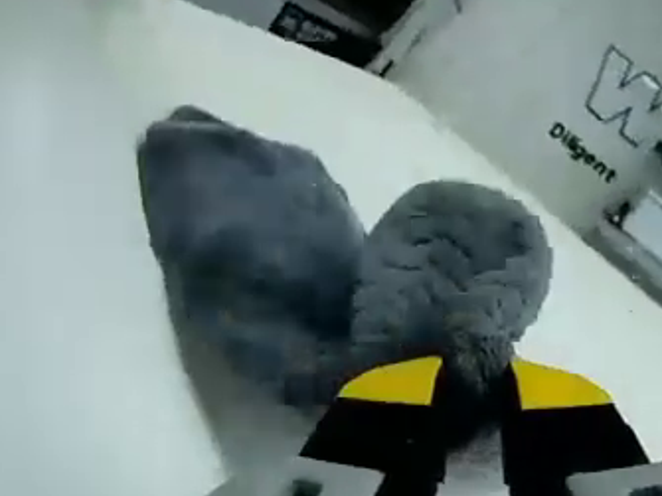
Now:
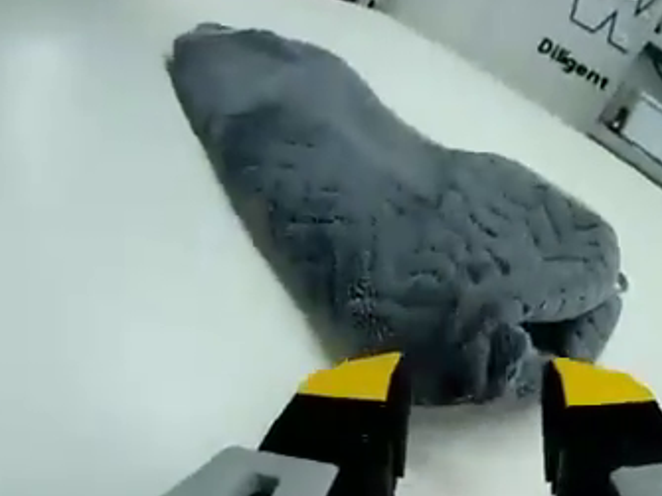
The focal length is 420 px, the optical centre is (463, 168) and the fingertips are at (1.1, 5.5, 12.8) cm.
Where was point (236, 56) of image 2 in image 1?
[207, 159]
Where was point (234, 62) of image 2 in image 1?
[204, 166]
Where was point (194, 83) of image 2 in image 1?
[159, 183]
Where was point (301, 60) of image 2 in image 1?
[279, 167]
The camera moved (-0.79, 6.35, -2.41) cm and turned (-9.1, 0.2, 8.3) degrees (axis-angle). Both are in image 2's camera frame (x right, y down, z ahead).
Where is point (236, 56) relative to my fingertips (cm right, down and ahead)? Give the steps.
Same point in image 1: (207, 159)
Lens distortion: too large to triangulate
Depth ≈ 26.0 cm
Right of the camera ≈ -16.2 cm
Down from the camera ≈ -8.1 cm
From the fingertips = (right, down, depth) - fingertips = (-16.2, -8.1, 26.0) - (1.1, 5.5, 12.8) = (-17.3, -13.6, 13.2) cm
Between the fingers? no
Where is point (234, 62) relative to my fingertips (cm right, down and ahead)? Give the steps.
Same point in image 1: (204, 166)
Lens distortion: too large to triangulate
Depth ≈ 25.4 cm
Right of the camera ≈ -16.0 cm
Down from the camera ≈ -7.4 cm
From the fingertips = (right, down, depth) - fingertips = (-16.0, -7.4, 25.4) - (1.1, 5.5, 12.8) = (-17.1, -12.9, 12.6) cm
Between the fingers? no
